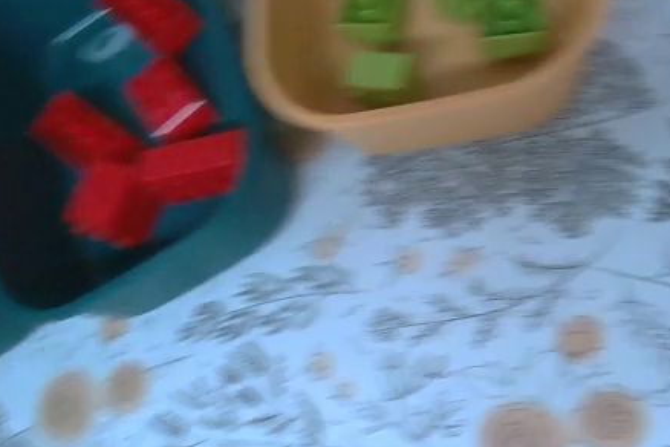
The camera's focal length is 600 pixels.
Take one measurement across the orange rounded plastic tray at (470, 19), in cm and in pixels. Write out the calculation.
Physical size: about 16.6 cm
Edge pixels: (248, 19), (603, 19)
Apparent size = 603 - 248 = 355 px
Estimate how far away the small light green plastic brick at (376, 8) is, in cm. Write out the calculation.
Physical size: about 3.4 cm
Edge pixels: (343, 6), (404, 11)
Apparent size = sqrt((404 - 343)^2 + (11 - 6)^2) = 61 px
Depth = focal length * physical size / apparent size = 600 * 3.4 / 61 = 33.4 cm
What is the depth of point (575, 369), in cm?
27.2
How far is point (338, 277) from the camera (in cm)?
31.6
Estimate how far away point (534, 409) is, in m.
0.273
